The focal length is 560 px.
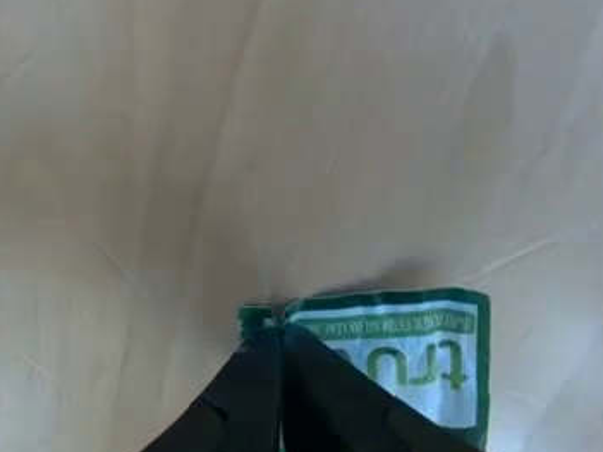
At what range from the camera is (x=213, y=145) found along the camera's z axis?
0.258 feet

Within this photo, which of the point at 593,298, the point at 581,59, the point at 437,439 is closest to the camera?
the point at 437,439

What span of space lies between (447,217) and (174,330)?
0.048m

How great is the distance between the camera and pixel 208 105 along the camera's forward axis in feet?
0.250

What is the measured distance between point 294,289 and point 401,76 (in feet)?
0.121

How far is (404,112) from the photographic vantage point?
3.30 inches

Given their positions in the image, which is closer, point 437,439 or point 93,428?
point 437,439

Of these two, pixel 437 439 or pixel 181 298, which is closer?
pixel 437 439

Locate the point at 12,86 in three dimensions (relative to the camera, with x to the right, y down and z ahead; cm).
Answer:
(-3.7, -1.8, 6.8)

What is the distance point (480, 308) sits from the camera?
0.105m

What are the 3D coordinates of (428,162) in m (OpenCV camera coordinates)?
(0.019, -0.009, 0.088)

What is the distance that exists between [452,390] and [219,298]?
1.87 inches

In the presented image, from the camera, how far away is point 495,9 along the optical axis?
3.16 inches

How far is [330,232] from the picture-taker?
9.0 centimetres

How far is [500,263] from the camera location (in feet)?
0.332

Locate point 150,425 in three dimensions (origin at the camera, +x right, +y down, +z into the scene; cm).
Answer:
(-2.8, 3.7, 9.8)

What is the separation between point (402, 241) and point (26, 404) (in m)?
0.070

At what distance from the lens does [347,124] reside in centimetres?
8.2

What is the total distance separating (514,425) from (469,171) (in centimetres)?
6.2

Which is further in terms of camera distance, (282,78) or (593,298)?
(593,298)

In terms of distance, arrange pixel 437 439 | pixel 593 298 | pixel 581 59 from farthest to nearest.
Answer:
pixel 593 298
pixel 581 59
pixel 437 439

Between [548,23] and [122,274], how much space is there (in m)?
0.070

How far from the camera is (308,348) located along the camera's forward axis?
9.2 centimetres
